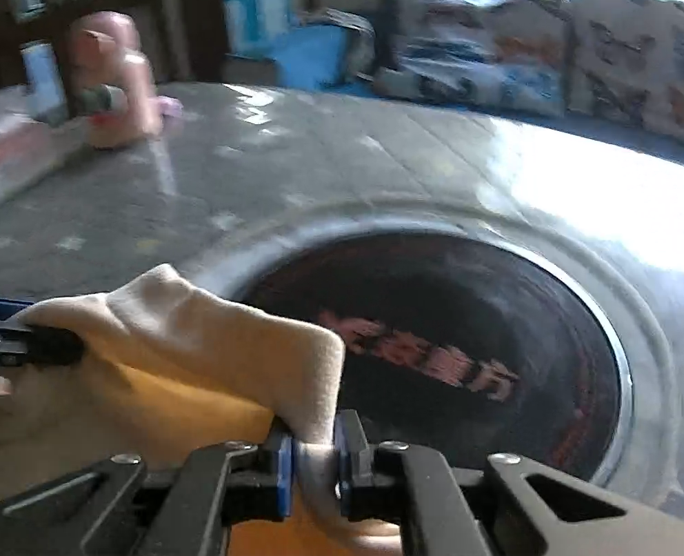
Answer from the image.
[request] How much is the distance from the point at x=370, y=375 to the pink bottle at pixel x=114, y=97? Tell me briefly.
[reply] Roughly 42.6 centimeters.
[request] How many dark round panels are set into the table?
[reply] One
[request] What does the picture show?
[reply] A gripper holds a tan and orange cloth over a grey table with a dark round inset bearing red characters, with a pink object and some blue items farther back.
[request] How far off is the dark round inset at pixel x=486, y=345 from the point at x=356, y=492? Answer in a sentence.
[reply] I get 19.9 centimeters.
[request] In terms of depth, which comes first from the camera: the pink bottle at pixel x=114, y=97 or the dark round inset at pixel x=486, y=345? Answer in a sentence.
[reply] The dark round inset is closer to the camera.
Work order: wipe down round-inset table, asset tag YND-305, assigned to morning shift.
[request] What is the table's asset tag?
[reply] YND-305
